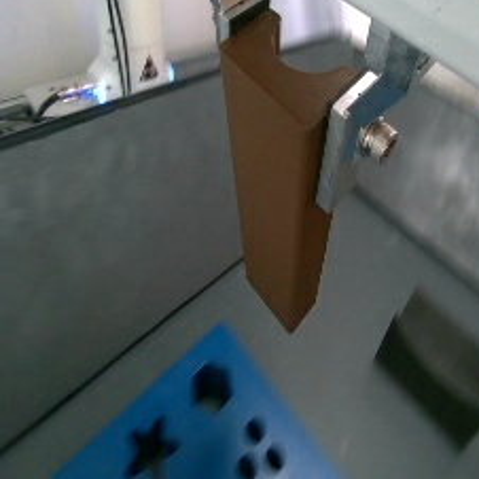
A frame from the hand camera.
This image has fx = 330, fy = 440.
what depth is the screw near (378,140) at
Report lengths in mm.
108 millimeters.
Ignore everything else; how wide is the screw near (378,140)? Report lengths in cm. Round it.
1 centimeter.
